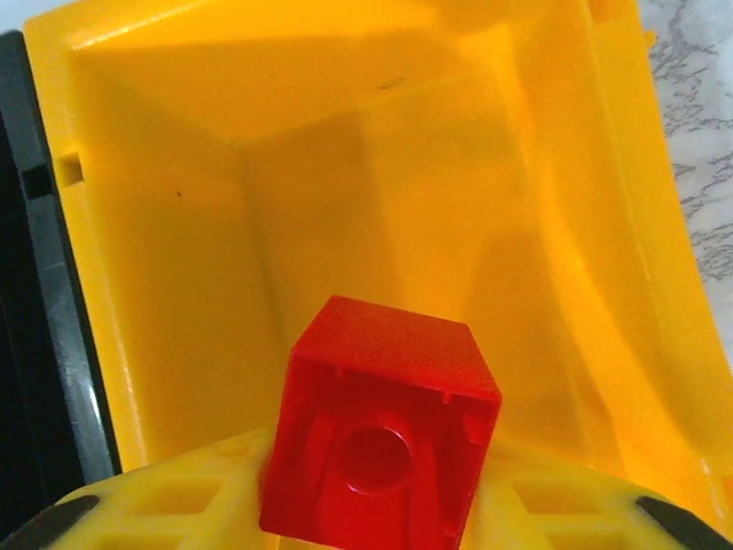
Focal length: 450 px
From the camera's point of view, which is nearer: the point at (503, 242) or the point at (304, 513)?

the point at (304, 513)

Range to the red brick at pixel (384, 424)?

70 mm

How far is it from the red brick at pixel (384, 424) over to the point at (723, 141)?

150 mm

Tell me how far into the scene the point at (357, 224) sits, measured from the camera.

163 mm

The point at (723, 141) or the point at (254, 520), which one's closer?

the point at (254, 520)

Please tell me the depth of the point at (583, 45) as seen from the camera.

82 mm

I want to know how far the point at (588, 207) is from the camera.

100 mm

